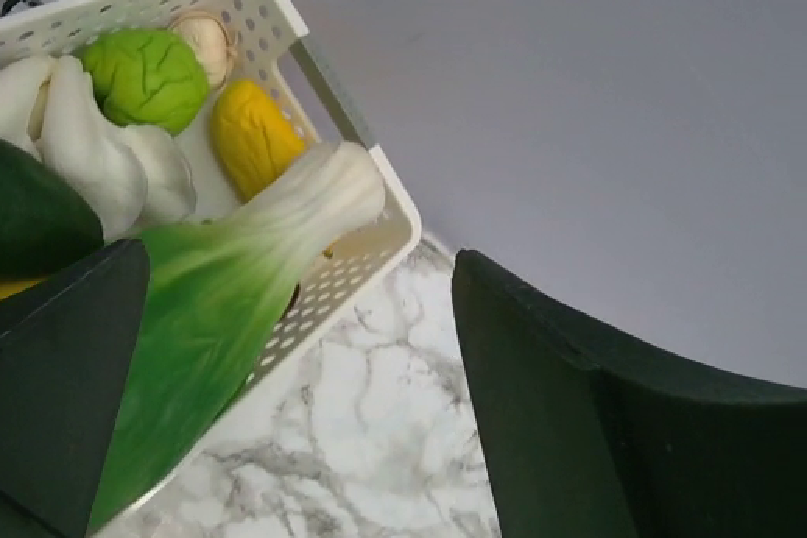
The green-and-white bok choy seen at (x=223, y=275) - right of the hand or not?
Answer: no
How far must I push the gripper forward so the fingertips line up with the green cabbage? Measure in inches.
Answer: about 6.7 inches
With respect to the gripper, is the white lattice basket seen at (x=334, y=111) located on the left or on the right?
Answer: right
